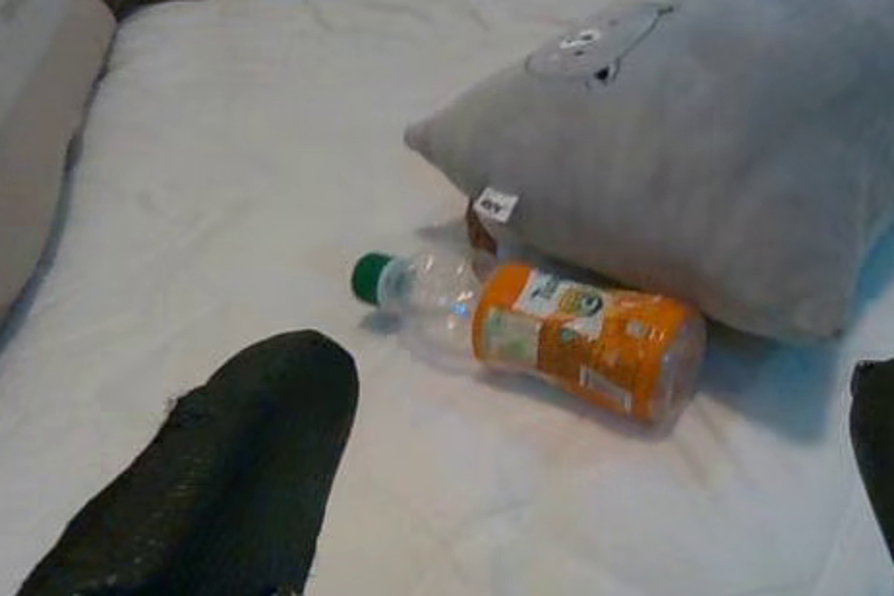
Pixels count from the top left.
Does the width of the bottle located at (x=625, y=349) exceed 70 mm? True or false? False.
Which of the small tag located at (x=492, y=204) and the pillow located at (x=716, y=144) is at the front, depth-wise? Pretty sure it's the pillow.
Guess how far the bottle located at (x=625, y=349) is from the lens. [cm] Maybe 34.1 cm.
